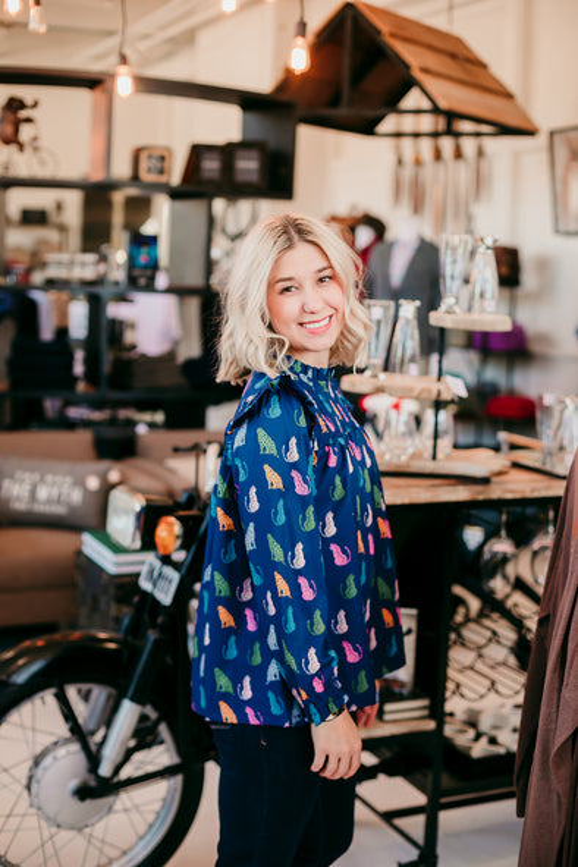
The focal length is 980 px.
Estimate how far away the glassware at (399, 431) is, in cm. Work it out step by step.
Opposite edges: (404, 399), (395, 463)
Real size ≈ 17.1 cm
Size in the image = √((404 - 395)² + (463 - 399)²) = 65 px
Depth = focal length × real size / size in the image = 980 × 17.1 / 65 = 257.8 cm
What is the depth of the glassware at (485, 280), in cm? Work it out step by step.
Opposite edges: (485, 237), (483, 313)
Real size ≈ 19.6 cm
Size in the image = √((485 - 483)² + (313 - 237)²) = 76 px
Depth = focal length × real size / size in the image = 980 × 19.6 / 76 = 252.7 cm
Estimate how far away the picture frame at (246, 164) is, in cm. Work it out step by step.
Opposite edges: (246, 141), (246, 194)
Real size ≈ 27.9 cm
Size in the image = 194 - 141 = 53 px
Depth = focal length × real size / size in the image = 980 × 27.9 / 53 = 515.9 cm
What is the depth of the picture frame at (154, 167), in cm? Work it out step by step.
Opposite edges: (132, 164), (171, 164)
Real size ≈ 20.7 cm
Size in the image = 171 - 132 = 39 px
Depth = focal length × real size / size in the image = 980 × 20.7 / 39 = 520.2 cm
